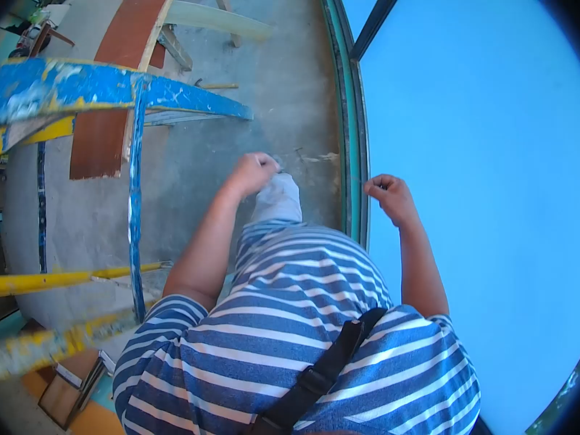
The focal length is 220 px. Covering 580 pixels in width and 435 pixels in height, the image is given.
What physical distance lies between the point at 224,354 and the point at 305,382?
0.248 ft

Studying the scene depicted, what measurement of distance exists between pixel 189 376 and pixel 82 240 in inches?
80.79

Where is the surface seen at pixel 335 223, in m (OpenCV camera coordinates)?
(0.272, 0.034, 1.306)

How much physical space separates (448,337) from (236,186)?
1.411 ft

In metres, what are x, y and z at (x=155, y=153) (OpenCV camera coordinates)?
(-0.909, -0.444, 1.265)

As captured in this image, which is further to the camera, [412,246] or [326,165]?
[326,165]

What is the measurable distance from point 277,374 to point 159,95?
0.511m

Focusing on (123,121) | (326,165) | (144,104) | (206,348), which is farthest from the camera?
(326,165)

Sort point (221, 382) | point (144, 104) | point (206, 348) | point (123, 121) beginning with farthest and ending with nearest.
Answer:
point (123, 121), point (144, 104), point (206, 348), point (221, 382)

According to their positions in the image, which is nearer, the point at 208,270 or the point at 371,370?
the point at 371,370

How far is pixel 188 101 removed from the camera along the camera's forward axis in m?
0.481

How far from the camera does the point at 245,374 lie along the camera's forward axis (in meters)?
0.150

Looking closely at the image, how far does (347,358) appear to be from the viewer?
170 millimetres

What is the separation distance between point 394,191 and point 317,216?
891mm

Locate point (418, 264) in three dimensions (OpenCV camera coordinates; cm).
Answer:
(24.6, 8.9, 36.6)

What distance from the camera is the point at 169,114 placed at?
2.389 feet

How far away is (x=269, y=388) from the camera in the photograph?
14.1cm

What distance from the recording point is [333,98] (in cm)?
123.5

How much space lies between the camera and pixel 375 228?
1159mm

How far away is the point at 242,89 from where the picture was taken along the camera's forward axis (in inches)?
47.29

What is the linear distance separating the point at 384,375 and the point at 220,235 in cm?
34.5

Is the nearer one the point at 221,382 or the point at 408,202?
the point at 221,382

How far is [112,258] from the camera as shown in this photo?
1.313m
